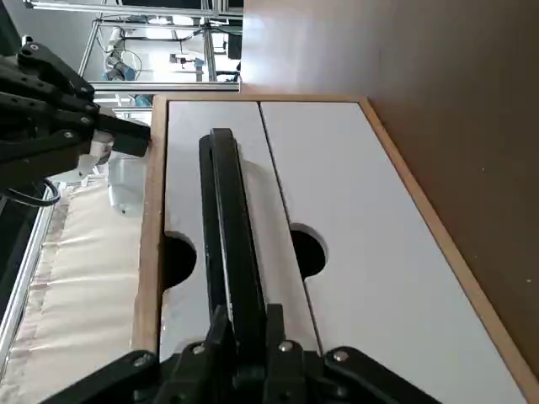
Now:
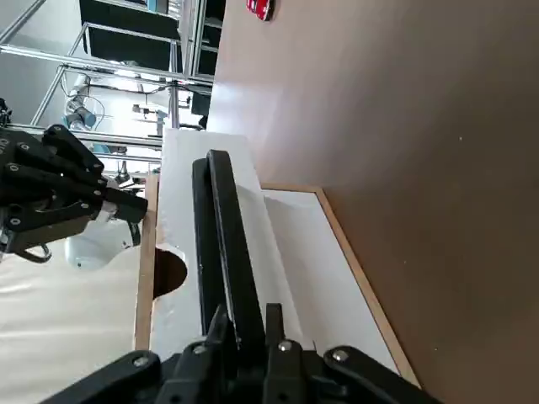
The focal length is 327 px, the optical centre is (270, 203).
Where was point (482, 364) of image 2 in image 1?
out of view
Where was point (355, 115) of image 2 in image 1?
out of view
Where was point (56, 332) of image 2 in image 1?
[121, 277]
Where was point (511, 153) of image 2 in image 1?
out of view
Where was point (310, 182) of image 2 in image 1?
[352, 93]
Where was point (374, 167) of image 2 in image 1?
[437, 48]
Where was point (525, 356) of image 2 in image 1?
out of view
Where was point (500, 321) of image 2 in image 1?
out of view
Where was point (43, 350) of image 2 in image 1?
[112, 292]
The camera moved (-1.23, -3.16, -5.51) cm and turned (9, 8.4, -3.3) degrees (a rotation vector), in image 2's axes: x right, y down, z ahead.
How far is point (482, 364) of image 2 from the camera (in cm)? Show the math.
Same point in image 1: out of view, so can't triangulate
Depth by eye ≈ 20.3 cm
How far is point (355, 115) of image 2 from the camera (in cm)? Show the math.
Same point in image 1: out of view, so can't triangulate
Depth by eye ≈ 34.6 cm
